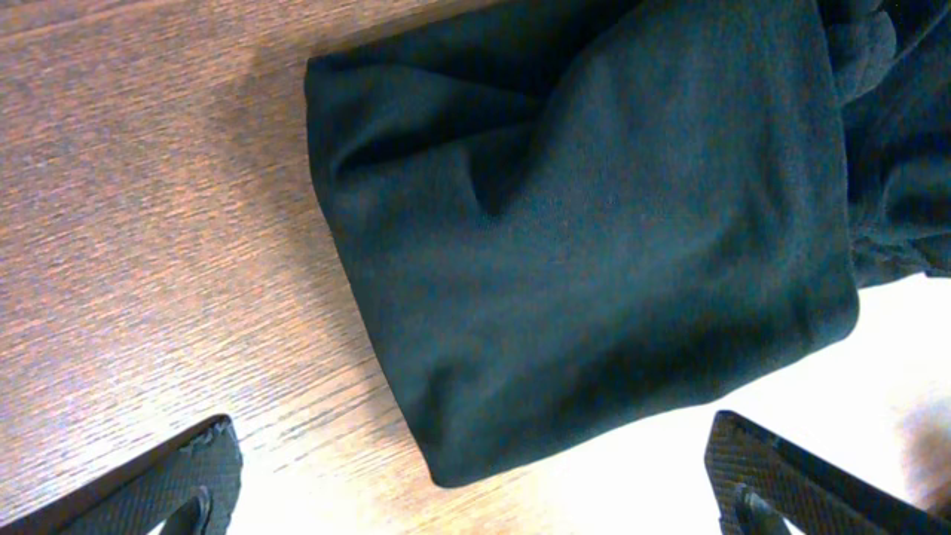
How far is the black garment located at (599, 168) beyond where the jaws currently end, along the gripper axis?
Still 9.0 centimetres.
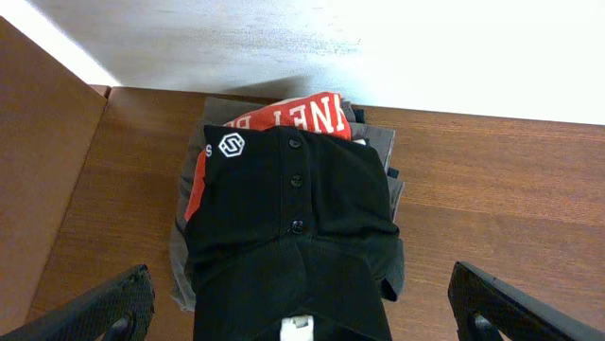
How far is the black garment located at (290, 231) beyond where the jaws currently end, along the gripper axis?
Still 14.7 centimetres.
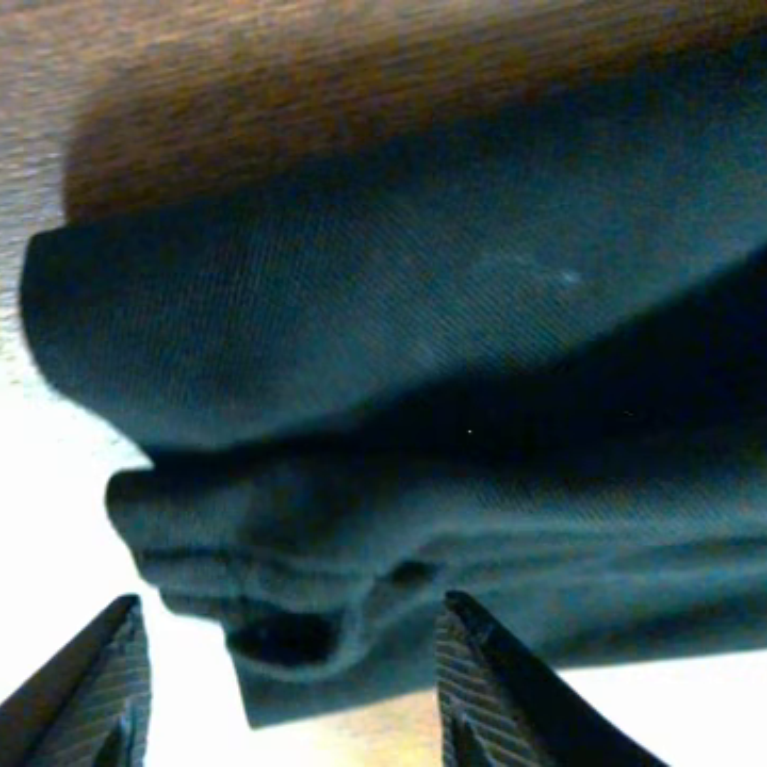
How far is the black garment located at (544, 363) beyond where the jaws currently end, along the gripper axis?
Still 2.4 centimetres.
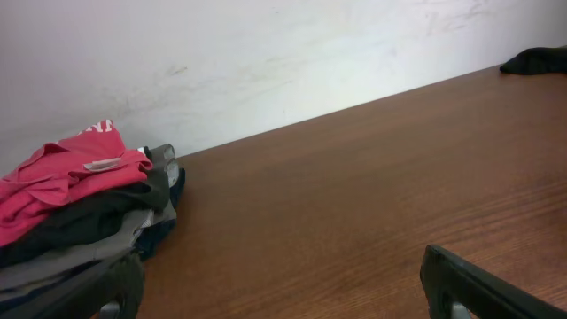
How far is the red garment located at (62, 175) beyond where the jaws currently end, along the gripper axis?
Still 21.2 centimetres.
